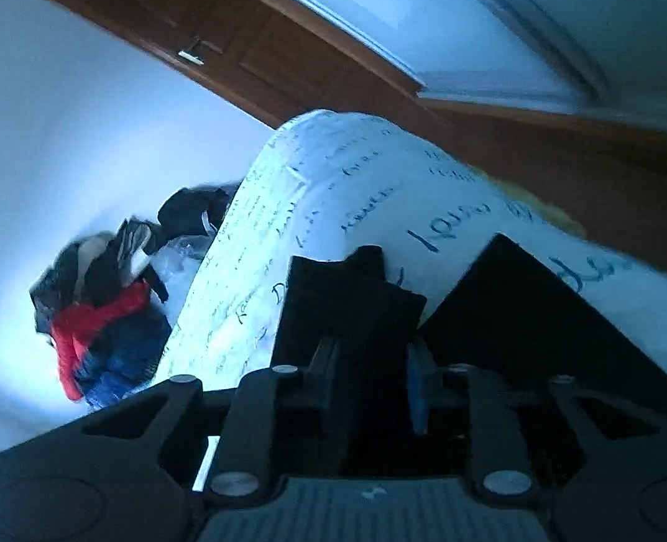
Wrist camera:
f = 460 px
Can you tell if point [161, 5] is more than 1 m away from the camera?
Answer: Yes
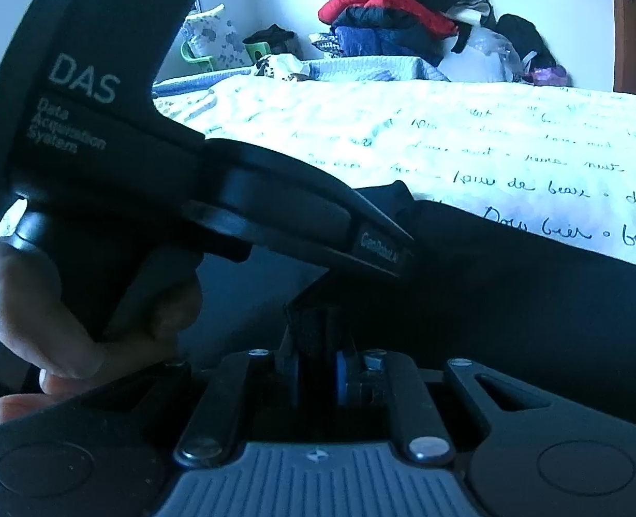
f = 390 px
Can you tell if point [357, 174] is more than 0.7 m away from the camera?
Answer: No
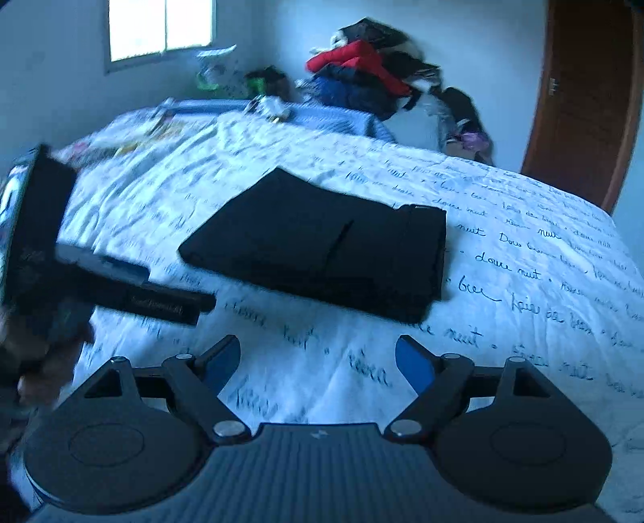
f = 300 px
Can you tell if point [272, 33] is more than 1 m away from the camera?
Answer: Yes
